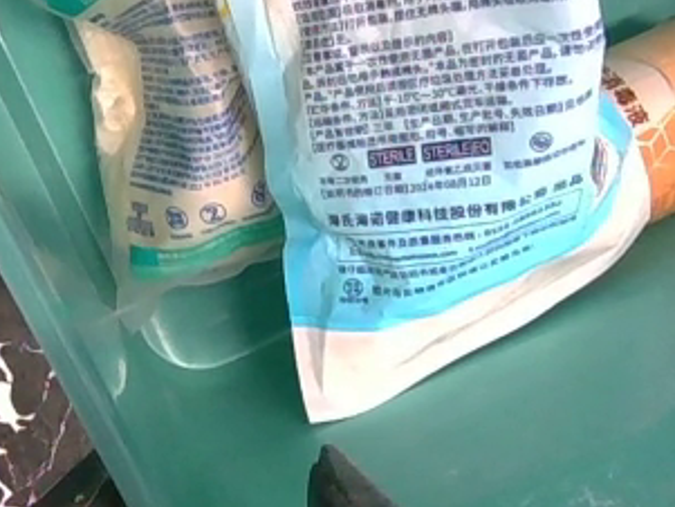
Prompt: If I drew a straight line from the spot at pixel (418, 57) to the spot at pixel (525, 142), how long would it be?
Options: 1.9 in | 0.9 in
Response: 0.9 in

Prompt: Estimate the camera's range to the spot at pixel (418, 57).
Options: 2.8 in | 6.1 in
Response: 6.1 in

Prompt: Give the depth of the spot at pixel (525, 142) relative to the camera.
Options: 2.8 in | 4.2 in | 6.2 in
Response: 6.2 in

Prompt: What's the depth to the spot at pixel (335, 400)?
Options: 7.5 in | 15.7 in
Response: 7.5 in

